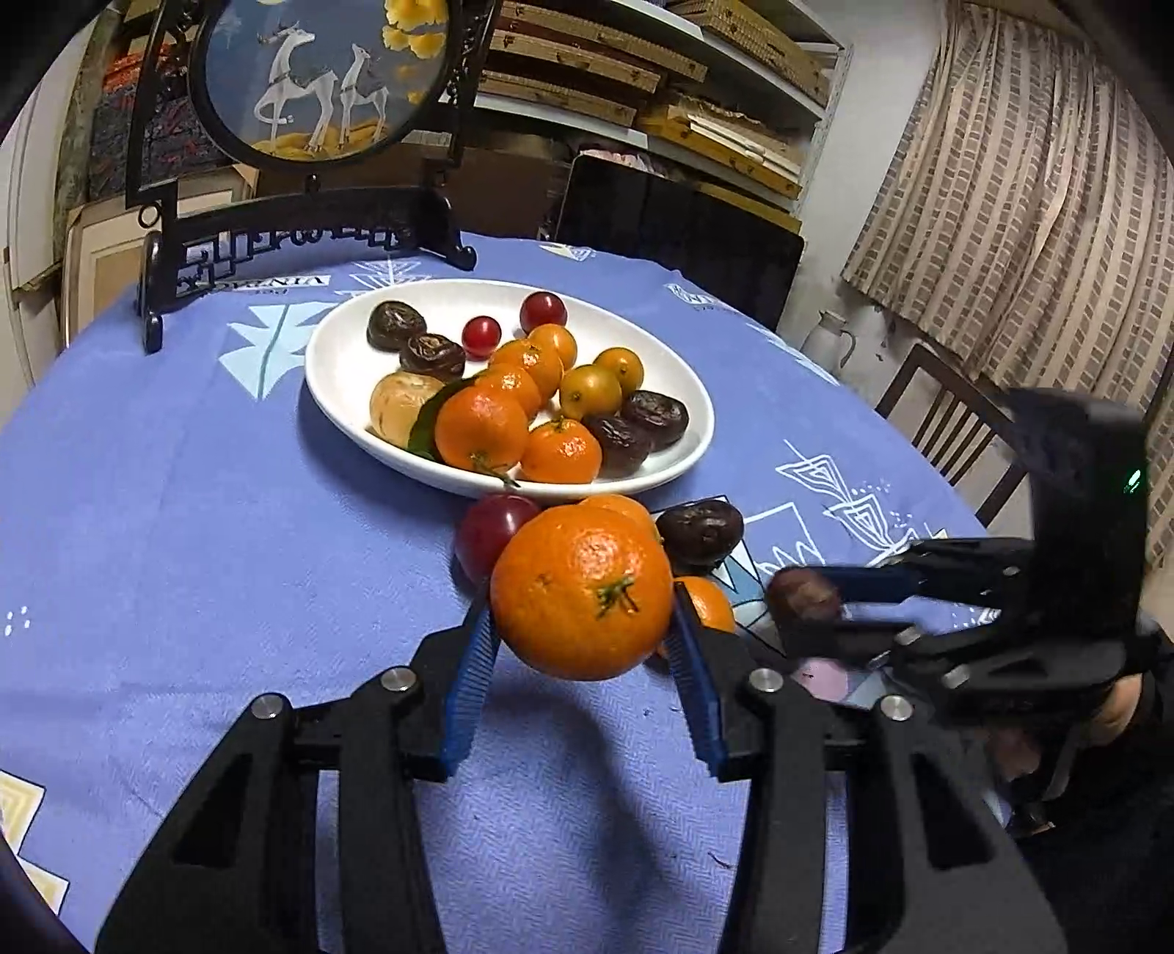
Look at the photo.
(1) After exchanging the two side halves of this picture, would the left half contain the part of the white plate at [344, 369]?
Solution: no
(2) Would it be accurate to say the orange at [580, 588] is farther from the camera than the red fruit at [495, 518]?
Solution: no
